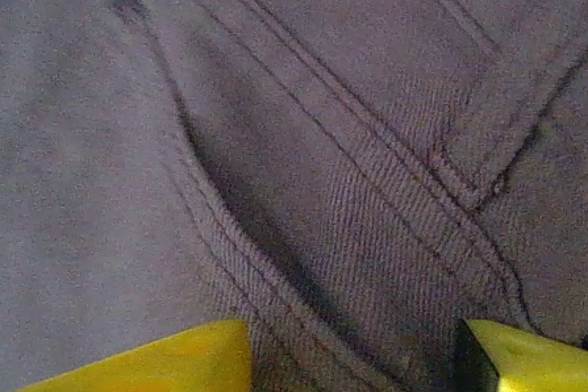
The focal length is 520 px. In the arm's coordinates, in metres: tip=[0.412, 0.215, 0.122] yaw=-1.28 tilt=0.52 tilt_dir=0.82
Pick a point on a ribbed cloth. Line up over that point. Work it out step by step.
Ribbed cloth: pixel (328, 72)
Where the gripper would land: (354, 347)
Error right in the picture: about -0.009 m
Error up in the picture: about 0.052 m
Picture right, in the arm's axes = (cos(yaw), sin(yaw)) = (cos(-1.28), sin(-1.28)) = (0.287, -0.958)
Picture up, in the arm's axes = (-sin(yaw), cos(yaw)) = (0.958, 0.287)
Move = error right * picture right + error up * picture up = -0.009 * (0.287, -0.958) + 0.052 * (0.958, 0.287) = (0.047, 0.024) m
New position = tip + move = (0.412, 0.215) + (0.047, 0.024) = (0.459, 0.239) m
Length of the move = sqrt(0.047^2 + 0.024^2) = 0.053 m
Lined up to begin with (within 0.02 m)? 0.053 >= 0.02, so no
